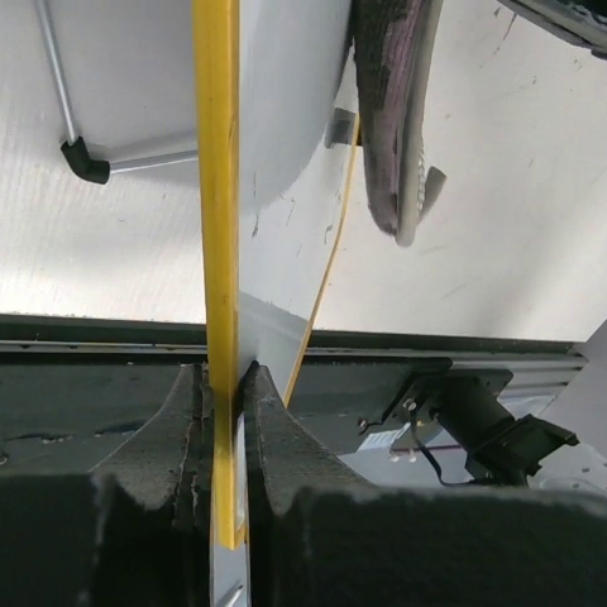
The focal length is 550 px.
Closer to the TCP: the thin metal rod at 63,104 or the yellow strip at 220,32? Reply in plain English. The yellow strip is the nearer one.
